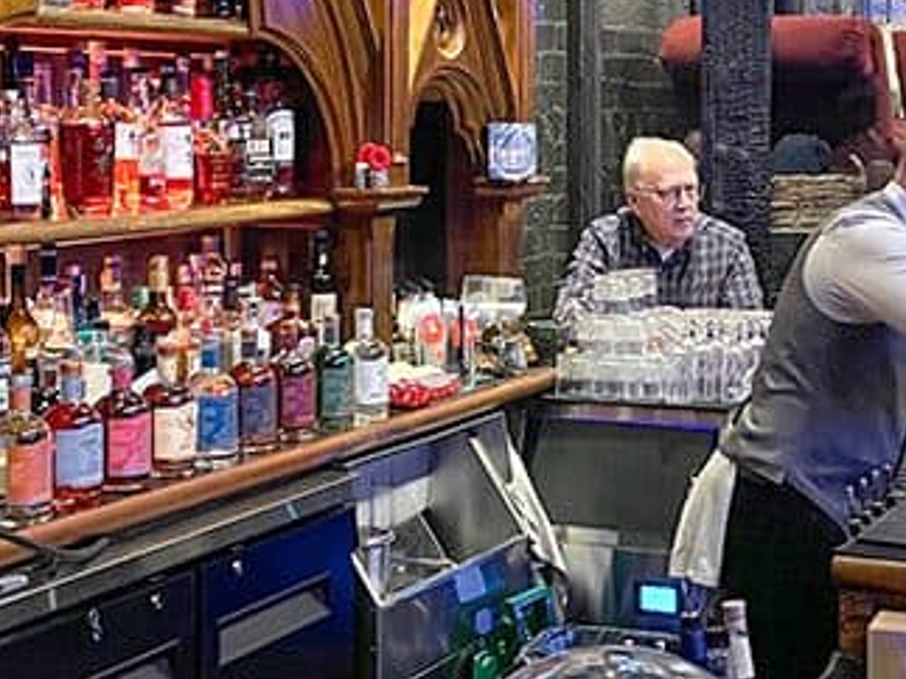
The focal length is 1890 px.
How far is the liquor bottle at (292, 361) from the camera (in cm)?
403.9
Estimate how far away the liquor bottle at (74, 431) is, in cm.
335.7
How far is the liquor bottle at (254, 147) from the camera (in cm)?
423.2
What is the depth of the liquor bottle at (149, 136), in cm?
389.1
